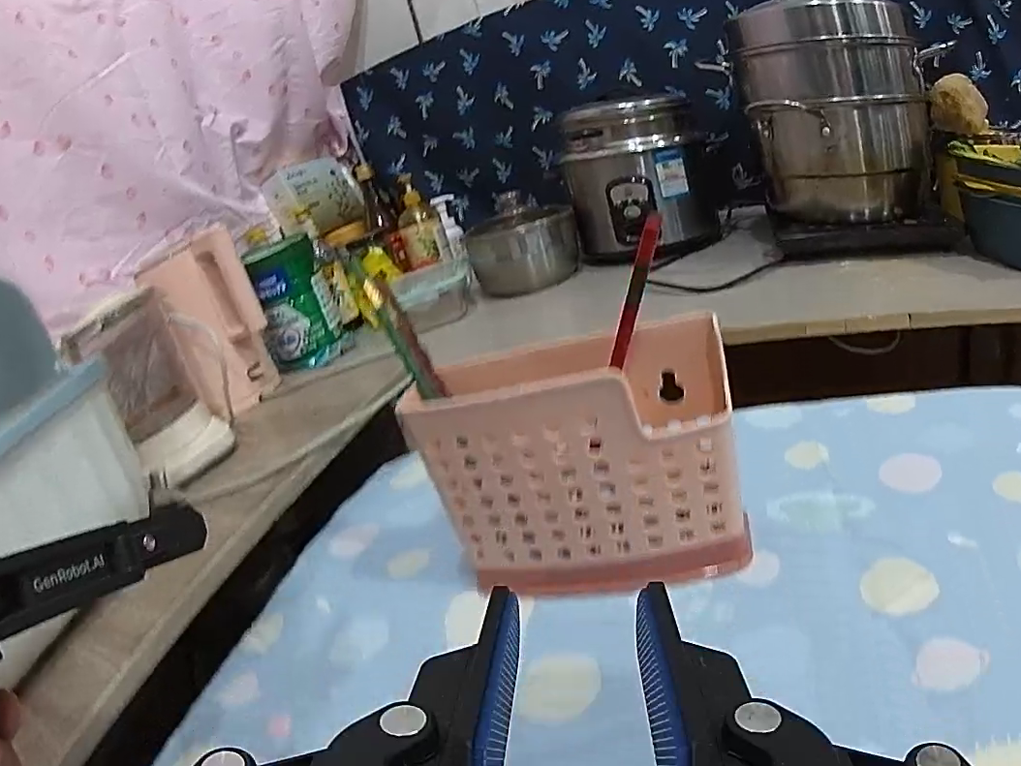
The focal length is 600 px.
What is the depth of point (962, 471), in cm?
36.5
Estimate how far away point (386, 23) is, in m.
1.06
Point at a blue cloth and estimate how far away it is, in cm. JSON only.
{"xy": [462, 110], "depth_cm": 108.0}
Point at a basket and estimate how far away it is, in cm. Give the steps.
Position in the image: (574, 474)
Opposite edges: (440, 496), (734, 439)
Size in pixels = √((734 − 440)² + (496 − 439)²) = 299 px
Physical size ≈ 17.8 cm
Distance = focal length × physical size / size in pixels = 600 × 17.8 / 299 = 35.7 cm
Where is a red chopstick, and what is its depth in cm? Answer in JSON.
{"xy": [650, 225], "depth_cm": 27.4}
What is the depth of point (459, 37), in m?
0.97
